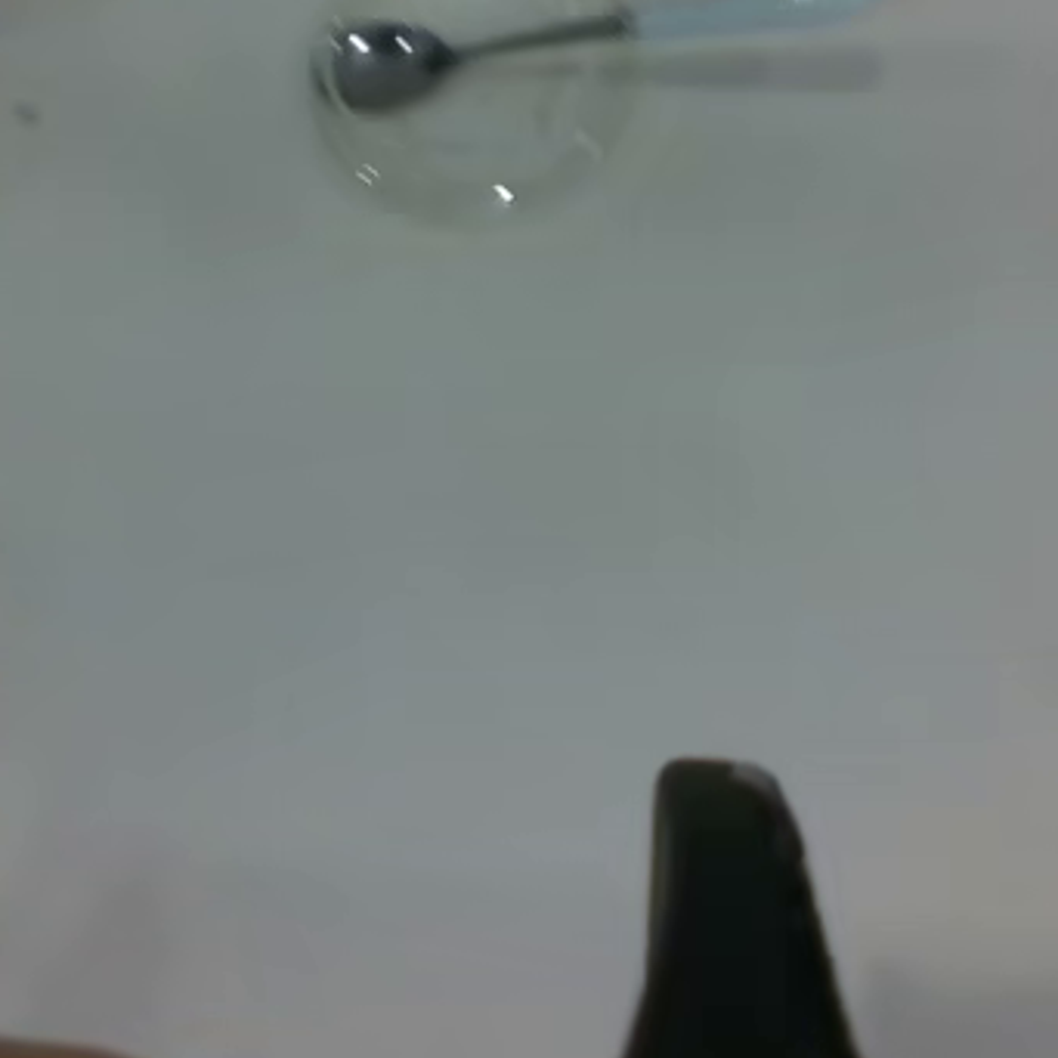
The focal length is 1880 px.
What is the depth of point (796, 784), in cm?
43.5
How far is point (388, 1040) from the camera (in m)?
0.435
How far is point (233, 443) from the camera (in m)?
0.490
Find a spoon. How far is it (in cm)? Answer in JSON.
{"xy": [382, 66], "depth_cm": 51.5}
